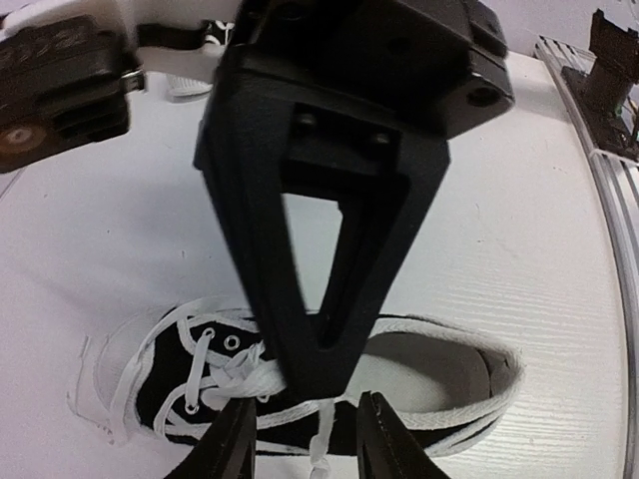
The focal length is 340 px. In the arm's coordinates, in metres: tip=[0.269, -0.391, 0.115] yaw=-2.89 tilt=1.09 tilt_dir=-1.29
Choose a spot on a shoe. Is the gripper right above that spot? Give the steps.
Shoe: at (161, 378)
Going straight down, the gripper lands at: (312, 405)
Offset right in the picture: about -0.088 m
Offset up in the picture: about 0.019 m
Picture right, in the arm's axes = (cos(yaw), sin(yaw)) = (cos(-2.89), sin(-2.89)) = (-0.969, -0.249)
Picture up, in the arm's axes = (-sin(yaw), cos(yaw)) = (0.249, -0.969)
Move = offset right * picture right + offset up * picture up = -0.088 * (-0.969, -0.249) + 0.019 * (0.249, -0.969) = (0.090, 0.004) m
Target = tip + move = (0.269, -0.391) + (0.090, 0.004) = (0.359, -0.387) m
Length of the move = sqrt(0.090^2 + 0.004^2) = 0.090 m
Lined up (within 0.02 m)? 0.090 >= 0.02, so no
